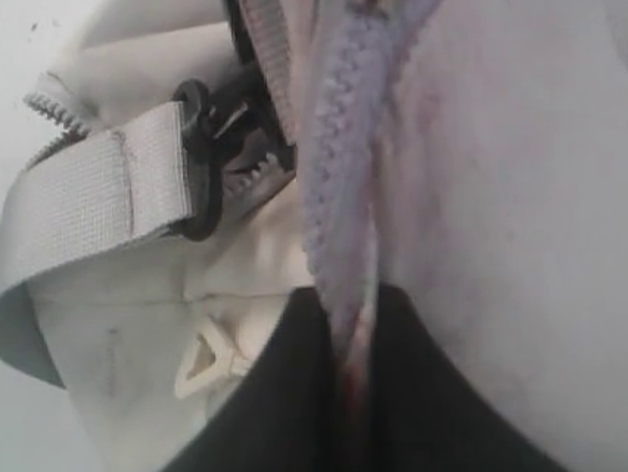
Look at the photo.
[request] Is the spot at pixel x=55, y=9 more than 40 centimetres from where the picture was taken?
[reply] No
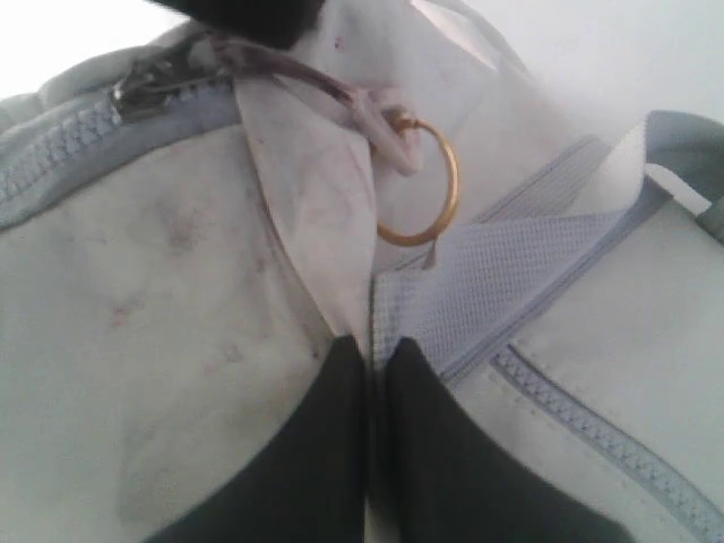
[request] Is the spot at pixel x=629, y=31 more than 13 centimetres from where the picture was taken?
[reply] Yes
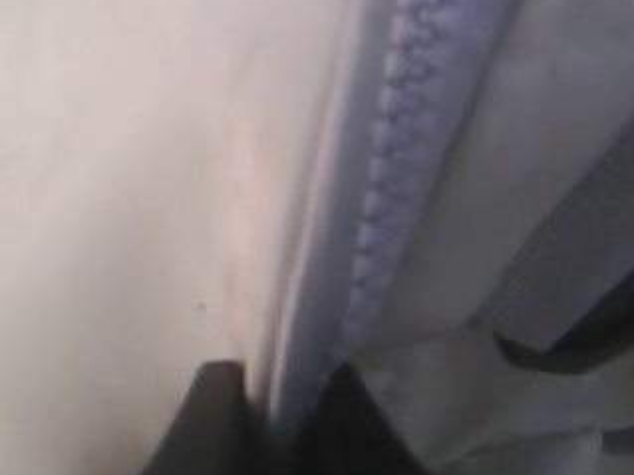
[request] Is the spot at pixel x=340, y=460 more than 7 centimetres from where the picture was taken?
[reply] Yes
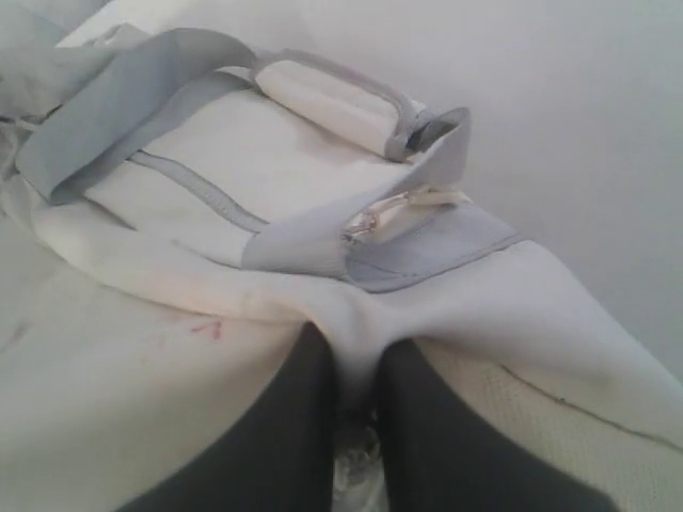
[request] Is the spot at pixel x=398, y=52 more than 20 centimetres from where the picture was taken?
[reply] Yes
